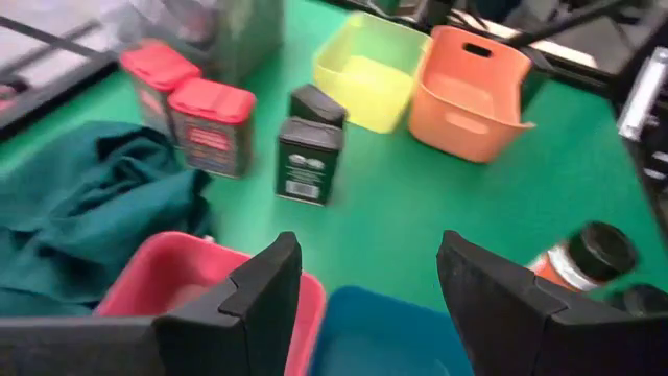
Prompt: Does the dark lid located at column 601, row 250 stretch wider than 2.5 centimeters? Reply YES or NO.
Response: YES

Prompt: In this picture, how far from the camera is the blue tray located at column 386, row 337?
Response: 27.2 centimeters.

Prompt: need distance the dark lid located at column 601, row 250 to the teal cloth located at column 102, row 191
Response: I get 39.5 centimeters.

